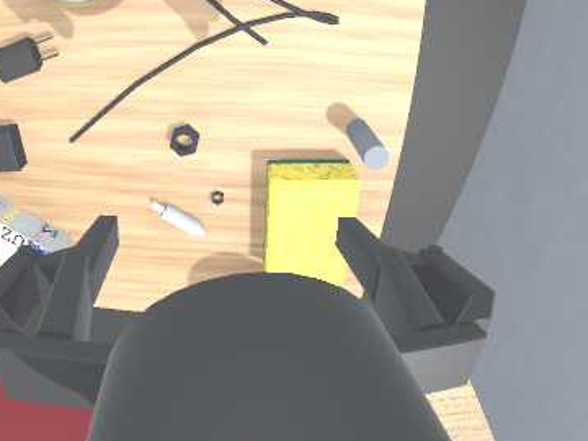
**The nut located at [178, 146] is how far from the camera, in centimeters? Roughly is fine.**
29 cm

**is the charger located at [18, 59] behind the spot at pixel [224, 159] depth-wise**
no

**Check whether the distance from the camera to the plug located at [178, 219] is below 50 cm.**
yes

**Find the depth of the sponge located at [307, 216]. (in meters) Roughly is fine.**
0.30 m

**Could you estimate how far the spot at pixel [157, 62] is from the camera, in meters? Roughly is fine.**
0.26 m

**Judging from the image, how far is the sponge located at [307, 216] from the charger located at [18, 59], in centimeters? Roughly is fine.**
23 cm

